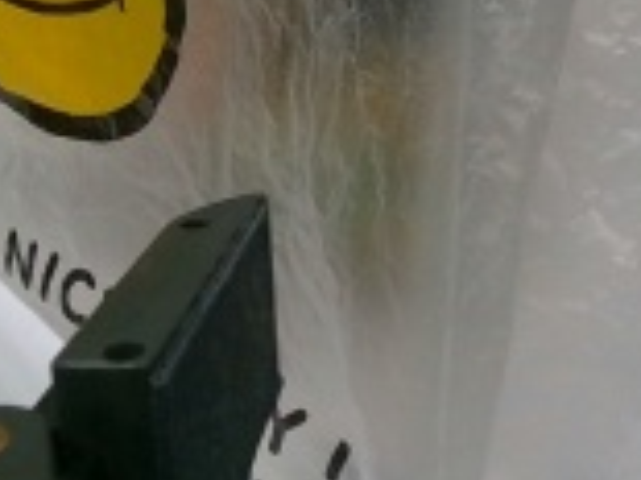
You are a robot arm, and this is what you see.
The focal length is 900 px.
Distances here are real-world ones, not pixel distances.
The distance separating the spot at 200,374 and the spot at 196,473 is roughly 0.8 cm.
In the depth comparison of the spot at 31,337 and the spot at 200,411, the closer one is the spot at 200,411.
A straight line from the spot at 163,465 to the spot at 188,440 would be 0.4 cm long.
